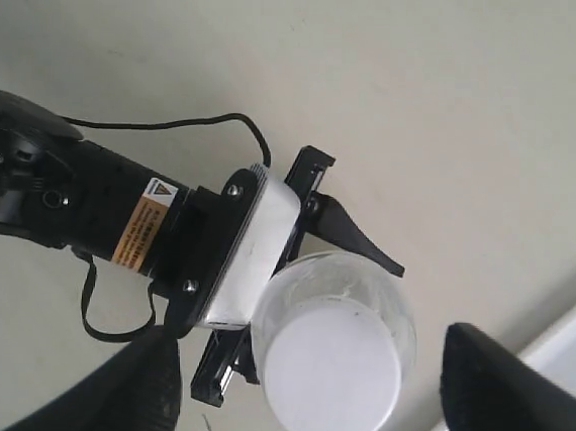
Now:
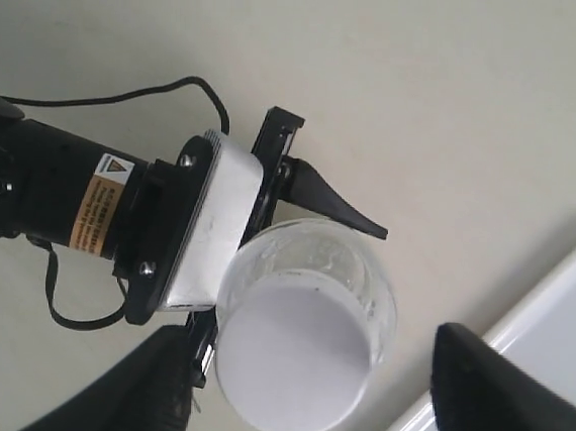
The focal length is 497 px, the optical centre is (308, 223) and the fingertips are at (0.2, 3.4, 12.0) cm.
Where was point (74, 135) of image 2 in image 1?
[127, 159]
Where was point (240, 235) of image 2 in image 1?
[275, 262]
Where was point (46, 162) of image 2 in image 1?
[102, 181]
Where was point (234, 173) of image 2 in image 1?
[276, 204]
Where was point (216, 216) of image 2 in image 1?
[256, 243]
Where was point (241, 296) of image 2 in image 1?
[279, 317]
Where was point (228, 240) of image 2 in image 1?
[265, 266]
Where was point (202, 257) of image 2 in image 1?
[240, 280]
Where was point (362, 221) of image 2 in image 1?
[381, 257]
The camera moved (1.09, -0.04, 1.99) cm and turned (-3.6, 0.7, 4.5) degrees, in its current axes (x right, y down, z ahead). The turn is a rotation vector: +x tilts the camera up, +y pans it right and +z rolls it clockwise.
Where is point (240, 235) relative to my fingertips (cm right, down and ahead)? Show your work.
In image 1: (275, 262)
Lens distortion: small
Without the rotation = (275, 262) rotated by (3.6, -0.7, -4.5) degrees = (271, 233)
Disparity in x = 271 - 240 = 31 px
Pixels from centre = 271 - 308 = -37 px
Depth = (focal length * move right - pixels from centre * move ahead) / disparity = (497 * 1.09 - (-37) * 1.99) / 31 = (541.73 - (-73.63)) / 31 = 615.36 / 31 = 19.9 cm
Right of the camera = (x - centre x) * depth / focal length = (240 - 308) * 19.9 / 497 = -2.7 cm
Down from the camera = (y - centre y) * depth / focal length = (235 - 223) * 19.9 / 497 = 0.5 cm
From the fingertips = (right, down, depth) - fingertips = (-2.7, 0.5, 19.9) - (0.2, 3.4, 12.0) = (-2.9, -2.9, 7.9) cm
Between the fingers? no
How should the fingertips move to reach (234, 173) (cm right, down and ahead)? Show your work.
In image 1: (276, 204)
Lens distortion: small
Without the rotation = (276, 204) rotated by (3.6, -0.7, -4.5) degrees = (267, 175)
Disparity in x = 267 - 234 = 33 px
Pixels from centre = 267 - 308 = -41 px
Depth = (focal length * move right - pixels from centre * move ahead) / disparity = (497 * 1.09 - (-41) * 1.99) / 33 = (541.73 - (-81.59)) / 33 = 623.32 / 33 = 18.9 cm
Right of the camera = (x - centre x) * depth / focal length = (234 - 308) * 18.9 / 497 = -2.8 cm
Down from the camera = (y - centre y) * depth / focal length = (173 - 223) * 18.9 / 497 = -1.9 cm
From the fingertips = (right, down, depth) - fingertips = (-2.8, -1.9, 18.9) - (0.2, 3.4, 12.0) = (-3.0, -5.3, 6.9) cm
Between the fingers? no
